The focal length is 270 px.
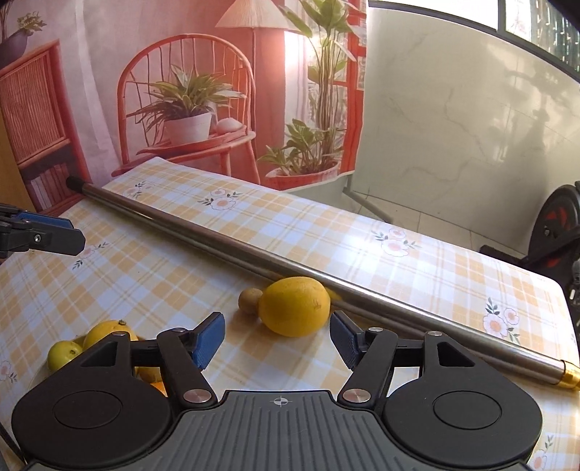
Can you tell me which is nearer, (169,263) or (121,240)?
(169,263)

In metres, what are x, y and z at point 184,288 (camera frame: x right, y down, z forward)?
(-0.107, 0.040, 0.296)

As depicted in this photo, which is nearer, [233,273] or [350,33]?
[233,273]

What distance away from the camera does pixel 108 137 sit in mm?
584

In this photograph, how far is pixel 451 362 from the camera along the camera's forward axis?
0.070m

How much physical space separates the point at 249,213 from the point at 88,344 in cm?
29.2

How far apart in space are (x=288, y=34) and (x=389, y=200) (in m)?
0.949

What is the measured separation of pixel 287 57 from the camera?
2.297ft

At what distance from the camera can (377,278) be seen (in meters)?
0.302

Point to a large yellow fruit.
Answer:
(105,333)

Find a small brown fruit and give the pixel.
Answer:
(250, 300)

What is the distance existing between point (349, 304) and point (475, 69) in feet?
4.003

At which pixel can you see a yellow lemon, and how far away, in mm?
[294,306], 220 mm

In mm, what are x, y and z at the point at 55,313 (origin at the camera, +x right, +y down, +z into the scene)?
(-289, 78, 257)

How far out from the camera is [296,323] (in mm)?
221

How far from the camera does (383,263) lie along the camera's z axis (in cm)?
31.9

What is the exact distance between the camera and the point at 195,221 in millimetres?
392

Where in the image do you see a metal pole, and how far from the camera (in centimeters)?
(215,240), 31.6 centimeters

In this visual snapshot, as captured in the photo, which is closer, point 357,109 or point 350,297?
point 350,297

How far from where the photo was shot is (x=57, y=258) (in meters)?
0.332

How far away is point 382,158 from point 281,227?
1.043m
